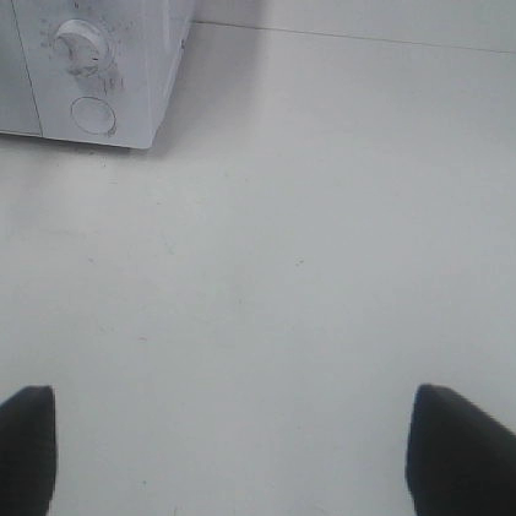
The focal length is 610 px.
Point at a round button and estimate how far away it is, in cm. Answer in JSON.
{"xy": [92, 113], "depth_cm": 49.3}
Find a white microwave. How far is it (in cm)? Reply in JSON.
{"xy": [72, 70], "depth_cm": 44.6}
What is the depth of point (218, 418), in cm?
38.2
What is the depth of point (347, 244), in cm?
48.1
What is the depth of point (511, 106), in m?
0.617
